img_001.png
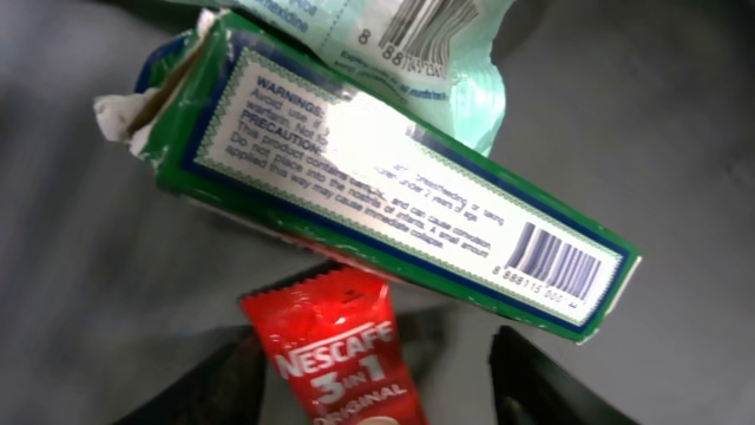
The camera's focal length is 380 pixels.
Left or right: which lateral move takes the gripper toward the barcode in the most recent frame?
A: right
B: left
A
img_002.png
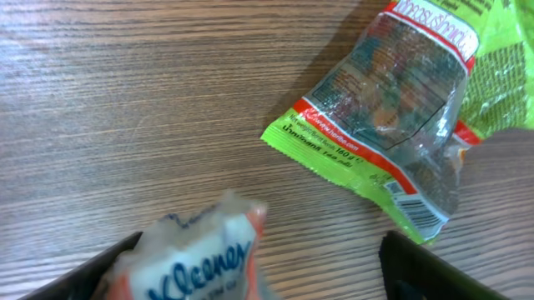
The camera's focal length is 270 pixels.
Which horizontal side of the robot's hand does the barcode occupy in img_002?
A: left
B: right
B
